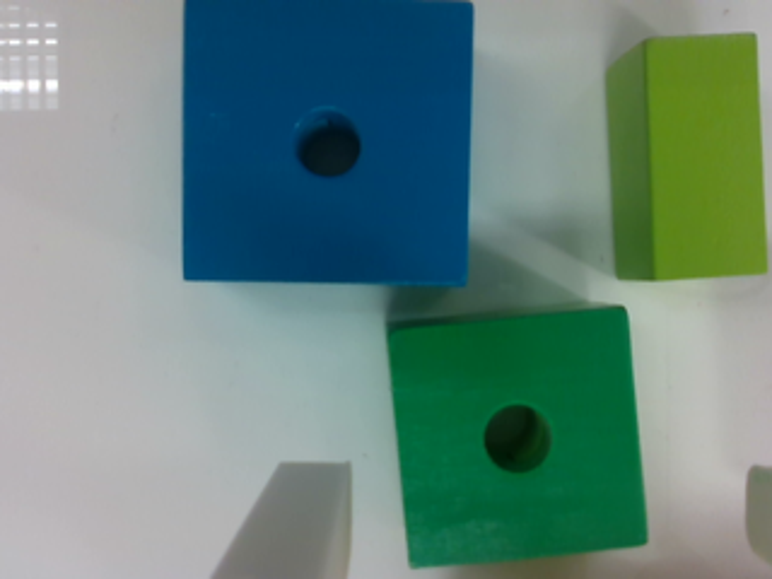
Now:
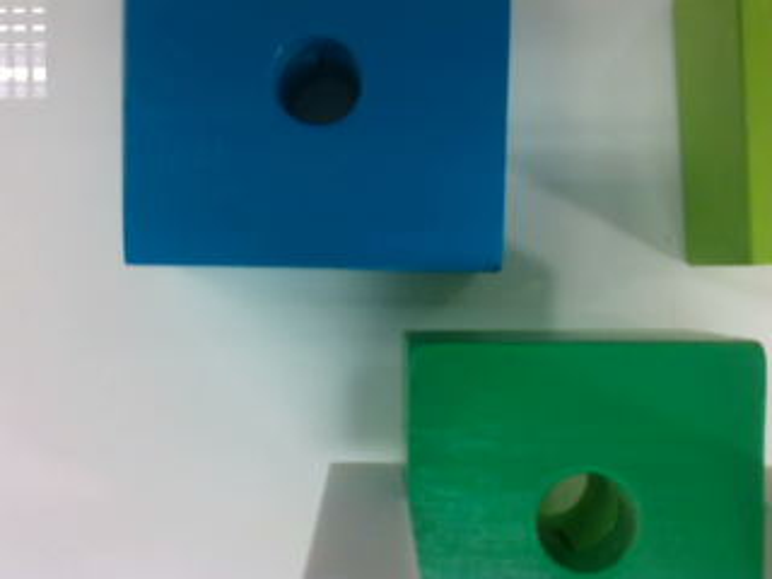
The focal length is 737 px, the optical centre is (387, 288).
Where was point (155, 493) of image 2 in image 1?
[201, 459]
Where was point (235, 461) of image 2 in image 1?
[263, 435]
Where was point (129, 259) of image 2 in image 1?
[187, 277]
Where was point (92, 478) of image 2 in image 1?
[152, 448]
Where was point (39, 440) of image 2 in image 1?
[111, 417]
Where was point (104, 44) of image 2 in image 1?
[163, 110]
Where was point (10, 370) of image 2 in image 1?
[89, 363]
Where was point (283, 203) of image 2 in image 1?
[302, 235]
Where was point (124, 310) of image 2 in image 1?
[177, 315]
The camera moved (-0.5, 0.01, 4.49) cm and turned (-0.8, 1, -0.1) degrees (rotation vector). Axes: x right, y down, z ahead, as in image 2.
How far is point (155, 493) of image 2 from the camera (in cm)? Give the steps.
Match in image 1: (201, 459)
Lens distortion: small
With the camera's turn undone = (201, 459) rotated by (0.8, -1, 0.1) degrees = (188, 449)
Parallax in y = 449 − 493 = -44 px
Pixels from centre = 449 − 288 = 161 px
Depth = (focal length × move down − pixels from centre × move ahead) / parallax = (737 × 0.01 − 161 × 4.49) / (-44) = (7.37 − 722.89) / (-44) = -715.52 / (-44) = 16.3 cm
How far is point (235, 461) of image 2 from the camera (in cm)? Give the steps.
Match in image 1: (263, 435)
Lens distortion: small
With the camera's turn undone = (263, 435) rotated by (0.8, -1, 0.1) degrees = (250, 425)
Parallax in y = 425 − 461 = -36 px
Pixels from centre = 425 − 288 = 137 px
Depth = (focal length × move down − pixels from centre × move ahead) / parallax = (737 × 0.01 − 137 × 4.49) / (-36) = (7.37 − 615.13) / (-36) = -607.76 / (-36) = 16.9 cm
